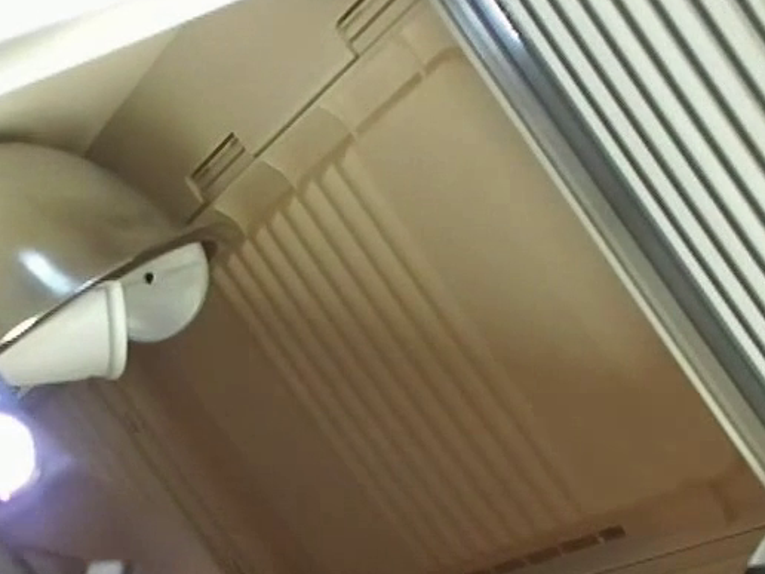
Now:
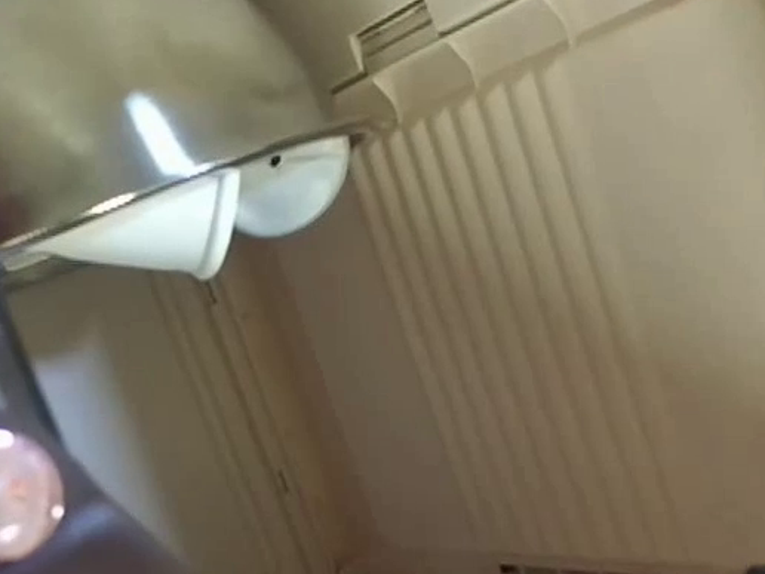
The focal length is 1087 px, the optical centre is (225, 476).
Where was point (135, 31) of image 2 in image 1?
[12, 201]
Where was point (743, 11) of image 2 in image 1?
[465, 76]
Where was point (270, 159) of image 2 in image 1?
[143, 275]
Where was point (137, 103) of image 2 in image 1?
[23, 252]
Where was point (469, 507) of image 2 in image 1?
[399, 539]
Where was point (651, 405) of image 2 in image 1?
[509, 396]
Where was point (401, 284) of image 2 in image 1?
[285, 364]
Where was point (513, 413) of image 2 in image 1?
[407, 442]
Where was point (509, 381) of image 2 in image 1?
[395, 416]
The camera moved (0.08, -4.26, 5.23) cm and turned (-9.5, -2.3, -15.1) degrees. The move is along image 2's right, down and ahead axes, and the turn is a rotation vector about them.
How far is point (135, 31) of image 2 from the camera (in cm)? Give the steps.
In image 1: (12, 201)
Lens distortion: small
Corrected for the turn = (12, 201) rotated by (9.5, 2.3, 15.1) degrees = (152, -41)
Parallax in y = -41 - 31 = -72 px
Pixels from centre = -41 - 476 = -517 px
Depth = (focal length × move down - pixels from centre × move ahead) / parallax = (1087 × (-4.26) - (-517) × 5.23) / (-72) = (-4630.62 - (-2703.91)) / (-72) = -1926.71 / (-72) = 26.8 cm
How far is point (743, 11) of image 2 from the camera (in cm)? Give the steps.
In image 1: (465, 76)
Lens distortion: small
Corrected for the turn = (465, 76) rotated by (9.5, 2.3, 15.1) degrees = (660, -56)
Parallax in x = 660 - 743 = -83 px
Pixels from centre = 660 - 225 = 435 px
Depth = (focal length × move right - pixels from centre × move ahead) / parallax = (1087 × 0.08 - 435 × 5.23) / (-83) = (86.96 - 2275.05) / (-83) = -2188.09 / (-83) = 26.4 cm
